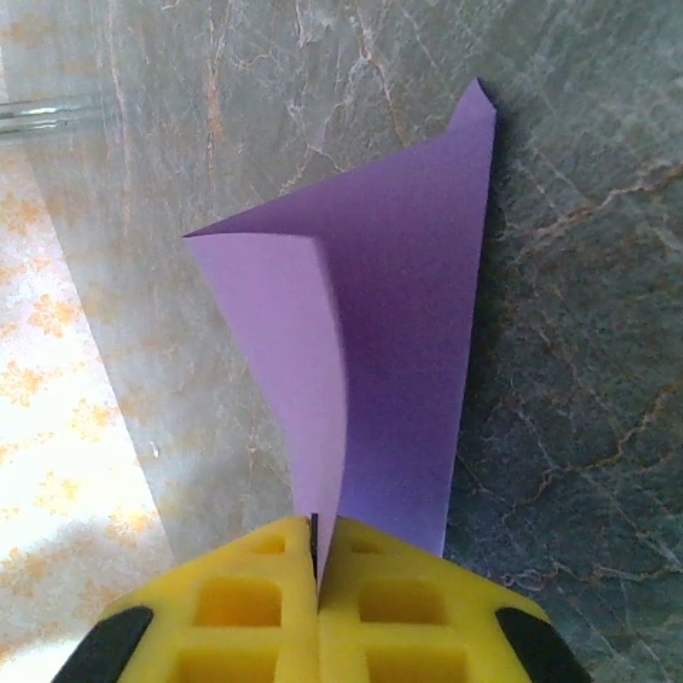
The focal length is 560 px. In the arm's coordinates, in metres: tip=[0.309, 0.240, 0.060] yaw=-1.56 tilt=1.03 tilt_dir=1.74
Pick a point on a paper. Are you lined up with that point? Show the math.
Paper: at (343, 278)
Going straight down, the gripper lands at: (507, 450)
Offset right in the image ~ -0.022 m
Offset up in the image ~ 0.036 m
Image right, in the arm's axes = (cos(yaw), sin(yaw)) = (cos(-1.56), sin(-1.56)) = (0.011, -1.000)
Image up, in the arm's axes = (-sin(yaw), cos(yaw)) = (1.000, 0.011)
Move = offset right * image right + offset up * image up = -0.022 * (0.011, -1.000) + 0.036 * (1.000, 0.011) = (0.036, 0.022) m
New position = tip + move = (0.309, 0.240) + (0.036, 0.022) = (0.345, 0.262) m
Distance to move = sqrt(0.036**2 + 0.022**2) = 0.042 m
Lined up (within 0.02 m)? 0.042 >= 0.02, so no
